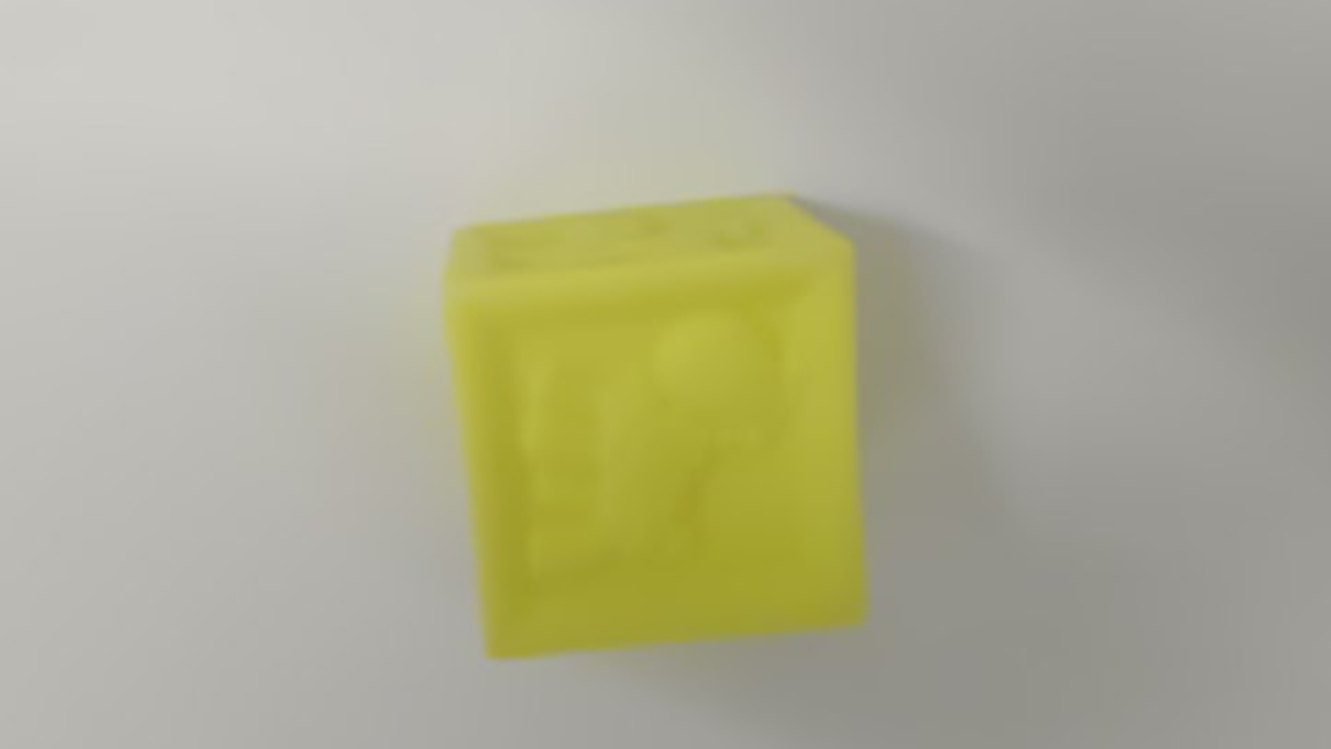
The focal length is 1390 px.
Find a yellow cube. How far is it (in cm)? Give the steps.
Location: (654, 355)
Edges: (465, 445), (856, 404)
Apparent size = sqrt((856 - 465)^2 + (445 - 404)^2) = 393 px
True size ≈ 5.3 cm
Distance = focal length * true size / apparent size = 1390 * 5.3 / 393 = 18.7 cm
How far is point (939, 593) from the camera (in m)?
0.247
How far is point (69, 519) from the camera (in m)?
0.244
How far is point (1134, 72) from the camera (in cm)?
22.3
